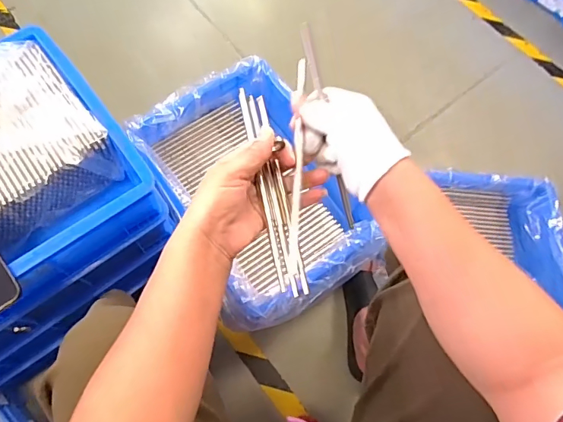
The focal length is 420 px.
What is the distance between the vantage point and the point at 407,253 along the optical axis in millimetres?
390

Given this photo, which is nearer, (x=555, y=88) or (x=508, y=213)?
(x=508, y=213)

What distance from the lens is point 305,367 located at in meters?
0.830

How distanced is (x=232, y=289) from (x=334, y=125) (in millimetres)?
348

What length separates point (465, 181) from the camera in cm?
88.4

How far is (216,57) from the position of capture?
3.465 feet

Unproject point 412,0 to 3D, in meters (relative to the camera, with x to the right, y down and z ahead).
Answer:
(0.338, -0.551, 1.130)

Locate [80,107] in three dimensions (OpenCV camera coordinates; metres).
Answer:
(-0.258, -0.133, 0.521)

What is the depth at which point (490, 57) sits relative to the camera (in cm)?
109.3

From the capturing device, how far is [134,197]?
490mm

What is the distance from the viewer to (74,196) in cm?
56.2

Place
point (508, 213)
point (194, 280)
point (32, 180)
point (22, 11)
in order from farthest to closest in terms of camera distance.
point (22, 11), point (508, 213), point (32, 180), point (194, 280)

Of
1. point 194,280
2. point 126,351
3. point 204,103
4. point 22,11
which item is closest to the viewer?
point 126,351

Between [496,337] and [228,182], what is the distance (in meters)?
0.252

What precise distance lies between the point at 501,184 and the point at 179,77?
30.16 inches

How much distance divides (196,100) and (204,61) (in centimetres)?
31.9

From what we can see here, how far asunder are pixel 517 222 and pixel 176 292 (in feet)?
2.663

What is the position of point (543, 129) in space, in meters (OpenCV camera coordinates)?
(0.632, -0.198, 1.076)

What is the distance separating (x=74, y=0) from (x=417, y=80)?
89.6 centimetres

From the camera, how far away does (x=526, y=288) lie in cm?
35.8

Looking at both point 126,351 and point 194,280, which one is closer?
point 126,351

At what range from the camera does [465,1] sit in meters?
1.182

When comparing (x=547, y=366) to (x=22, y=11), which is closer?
(x=547, y=366)
